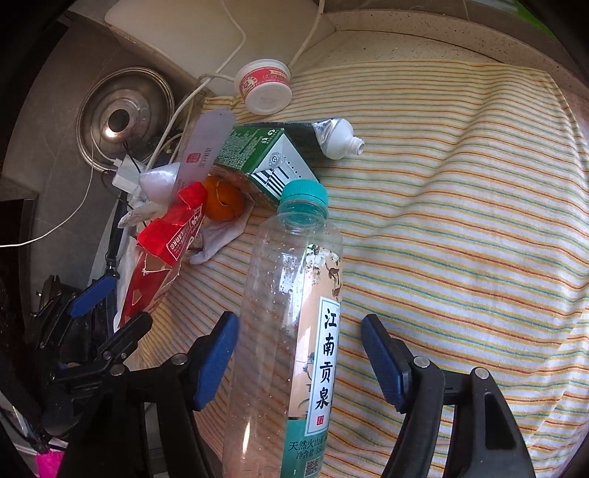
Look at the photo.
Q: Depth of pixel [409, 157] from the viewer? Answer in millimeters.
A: 140
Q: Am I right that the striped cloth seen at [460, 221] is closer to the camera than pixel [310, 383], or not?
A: Nope.
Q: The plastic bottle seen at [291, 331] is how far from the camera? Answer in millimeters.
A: 93
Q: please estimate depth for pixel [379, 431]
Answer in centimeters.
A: 9.1
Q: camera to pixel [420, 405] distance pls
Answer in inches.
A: 2.0
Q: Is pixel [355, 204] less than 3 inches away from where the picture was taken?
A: Nope.
